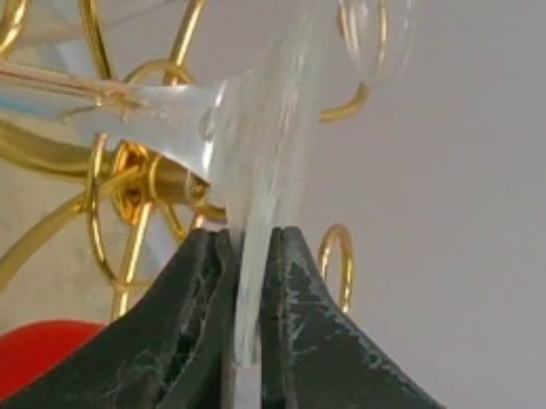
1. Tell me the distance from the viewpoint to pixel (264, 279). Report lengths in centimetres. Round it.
12
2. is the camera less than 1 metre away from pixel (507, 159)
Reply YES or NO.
YES
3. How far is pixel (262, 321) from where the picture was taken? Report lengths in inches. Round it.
4
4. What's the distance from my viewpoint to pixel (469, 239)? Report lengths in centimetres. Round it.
70
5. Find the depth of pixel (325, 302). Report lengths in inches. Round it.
4
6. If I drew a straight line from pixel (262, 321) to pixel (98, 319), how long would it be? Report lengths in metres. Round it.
0.71
